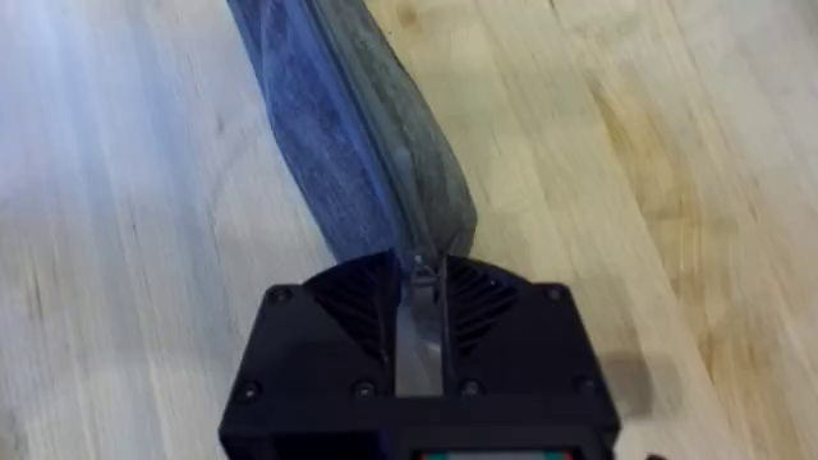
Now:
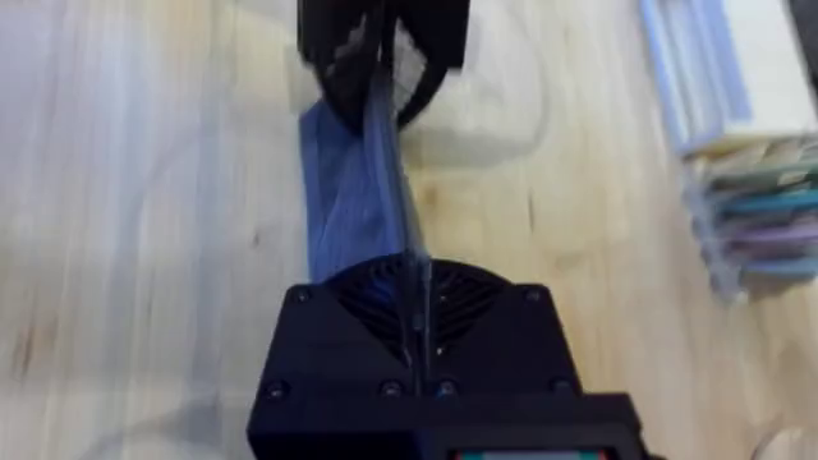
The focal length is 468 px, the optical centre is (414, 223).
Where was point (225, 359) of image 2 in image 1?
[224, 263]
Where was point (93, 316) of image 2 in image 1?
[86, 252]
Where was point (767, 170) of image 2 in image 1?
out of view
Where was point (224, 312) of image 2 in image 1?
[208, 214]
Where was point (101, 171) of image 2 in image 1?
[52, 110]
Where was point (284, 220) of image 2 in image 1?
[244, 98]
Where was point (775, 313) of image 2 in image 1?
out of view
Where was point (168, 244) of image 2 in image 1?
[134, 162]
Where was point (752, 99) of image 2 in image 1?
out of view
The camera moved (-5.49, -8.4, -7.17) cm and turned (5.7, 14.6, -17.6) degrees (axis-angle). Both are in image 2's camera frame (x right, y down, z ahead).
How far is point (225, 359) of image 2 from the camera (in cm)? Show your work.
Same point in image 1: (224, 263)
Lens distortion: small
With the camera's turn undone = (224, 263) rotated by (-5.7, -14.6, 17.6) degrees = (53, 230)
Disparity in x = 53 - 225 = -172 px
Pixels from centre = 53 - 414 = -361 px
Depth = (focal length · move right - pixels from centre · move ahead) / disparity = (468 · (-5.49) - (-361) · (-7.17)) / (-172) = (-2569.32 - 2588.37) / (-172) = -5157.69 / (-172) = 30.0 cm
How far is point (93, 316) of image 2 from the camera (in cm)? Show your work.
Same point in image 1: (86, 252)
Lens distortion: small
With the camera's turn undone = (86, 252) rotated by (-5.7, -14.6, 17.6) degrees = (-134, 163)
Disparity in x = -134 - 93 = -227 px
Pixels from centre = -134 - 414 = -548 px
Depth = (focal length · move right - pixels from centre · move ahead) / disparity = (468 · (-5.49) - (-548) · (-7.17)) / (-227) = (-2569.32 - 3929.16) / (-227) = -6498.48 / (-227) = 28.6 cm
